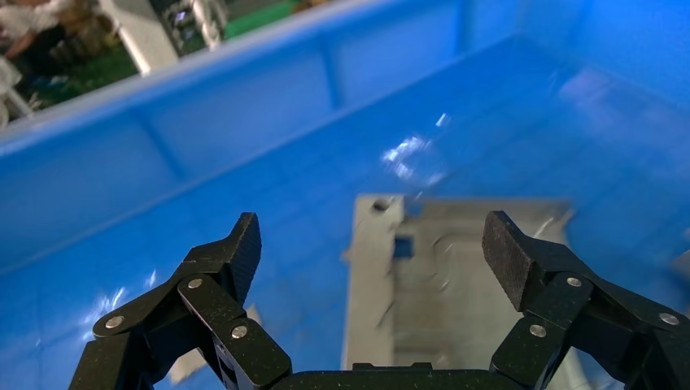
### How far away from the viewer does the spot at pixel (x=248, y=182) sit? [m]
Roughly 0.399 m from the viewpoint.

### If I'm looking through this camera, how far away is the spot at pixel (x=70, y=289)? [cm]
Approximately 33.8 cm.

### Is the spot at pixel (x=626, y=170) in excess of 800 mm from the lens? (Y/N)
N

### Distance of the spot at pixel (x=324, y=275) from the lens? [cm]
Depth: 31.3 cm.

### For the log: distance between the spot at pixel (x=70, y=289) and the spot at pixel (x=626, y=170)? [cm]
Best guess: 55.2 cm.

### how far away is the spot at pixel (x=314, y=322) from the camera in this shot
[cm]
I'd say 28.7 cm.

